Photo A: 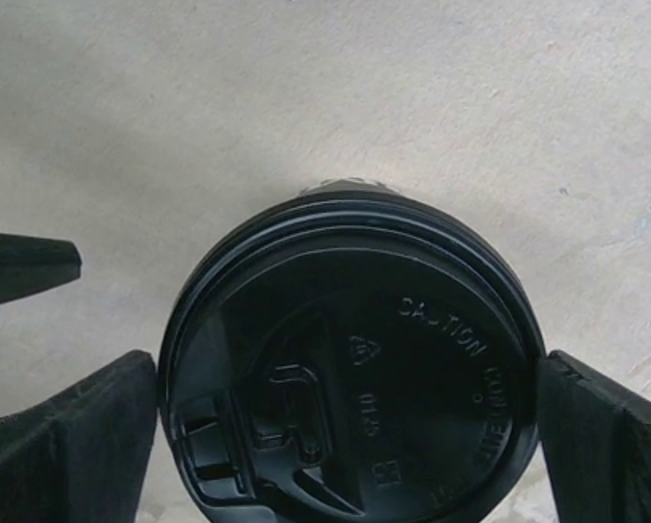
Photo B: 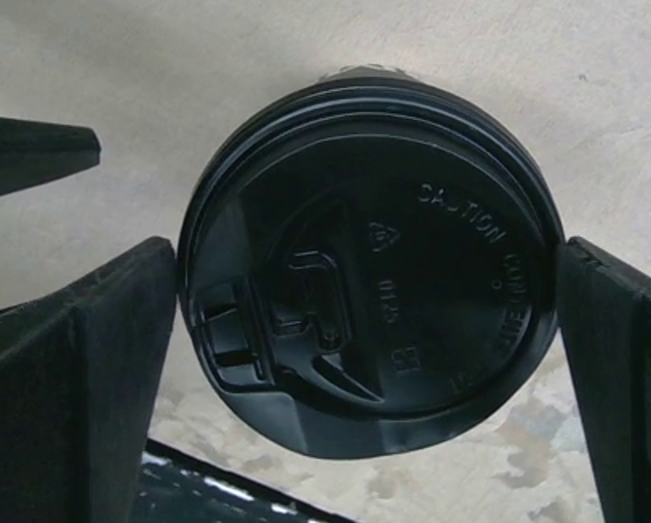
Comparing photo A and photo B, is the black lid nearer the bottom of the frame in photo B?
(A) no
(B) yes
A
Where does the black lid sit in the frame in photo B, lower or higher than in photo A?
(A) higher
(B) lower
A
